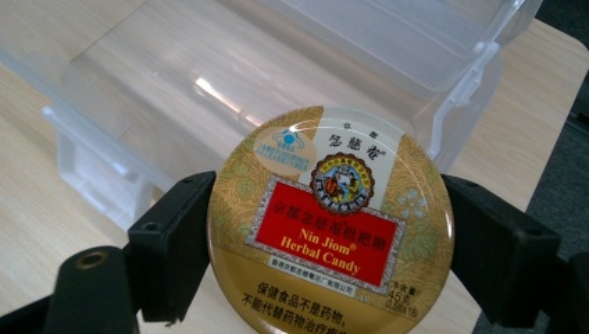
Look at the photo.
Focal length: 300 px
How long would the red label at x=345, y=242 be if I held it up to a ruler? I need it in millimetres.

31 mm, roughly.

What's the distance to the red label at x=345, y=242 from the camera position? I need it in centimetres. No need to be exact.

Around 7 cm.

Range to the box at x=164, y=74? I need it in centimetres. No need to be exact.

The camera is 29 cm from the box at x=164, y=74.

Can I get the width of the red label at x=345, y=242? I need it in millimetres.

About 12 mm.

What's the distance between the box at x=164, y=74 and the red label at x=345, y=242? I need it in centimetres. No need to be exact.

It's about 28 cm.

